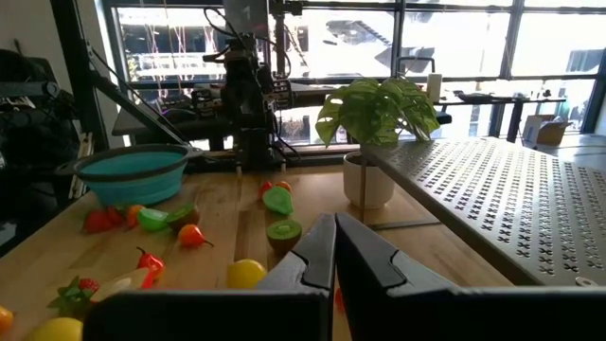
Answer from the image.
**If a loop walks image rows from top to bottom, which of the fruit seen at column 285, row 230 or the lemon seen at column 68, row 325 does it hit last?**
the lemon

**Would a camera move just long enough to touch the lemon be too short to touch the fruit seen at column 285, row 230?**
yes

**Imagine showing someone this image flipped left-to-right; which object would they see farther right, the strawberry seen at column 87, row 283 or the fruit seen at column 285, row 230?**
the strawberry

**Which side of the strawberry seen at column 87, row 283 do I put my fingers on to slide it farther from the gripper, left or right, in the camera view?**
right

**If you scanned the image starting at its left edge, which would you reach last, the fruit seen at column 285, row 230 or the lemon?**
the fruit

